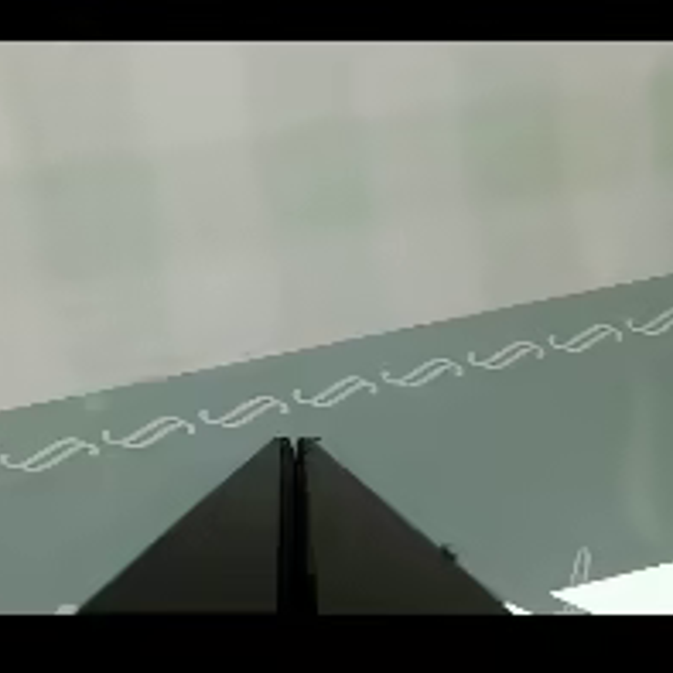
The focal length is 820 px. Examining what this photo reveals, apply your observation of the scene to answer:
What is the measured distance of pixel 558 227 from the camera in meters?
0.324

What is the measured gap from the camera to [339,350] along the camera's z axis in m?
0.307

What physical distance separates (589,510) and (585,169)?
140 mm

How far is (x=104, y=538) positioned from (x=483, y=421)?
151 mm

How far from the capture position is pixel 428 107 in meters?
0.302

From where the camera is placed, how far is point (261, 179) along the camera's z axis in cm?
29.0

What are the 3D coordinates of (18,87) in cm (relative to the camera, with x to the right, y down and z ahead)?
(-10.4, -8.1, 26.4)

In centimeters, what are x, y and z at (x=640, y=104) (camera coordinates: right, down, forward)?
(11.8, -9.1, 32.5)

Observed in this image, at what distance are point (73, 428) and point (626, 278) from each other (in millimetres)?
222

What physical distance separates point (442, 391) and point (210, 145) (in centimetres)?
12.8

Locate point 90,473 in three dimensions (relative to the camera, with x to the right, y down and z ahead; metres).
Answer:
(-0.087, 0.049, 0.288)

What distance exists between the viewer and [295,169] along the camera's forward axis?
0.960ft

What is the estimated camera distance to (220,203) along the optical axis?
0.943 ft

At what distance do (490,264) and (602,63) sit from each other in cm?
8.8

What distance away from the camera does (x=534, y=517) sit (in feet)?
1.113

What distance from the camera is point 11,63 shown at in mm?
263

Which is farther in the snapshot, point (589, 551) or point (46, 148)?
point (589, 551)

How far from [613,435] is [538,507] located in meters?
0.043

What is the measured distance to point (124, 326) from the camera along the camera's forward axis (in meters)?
0.285
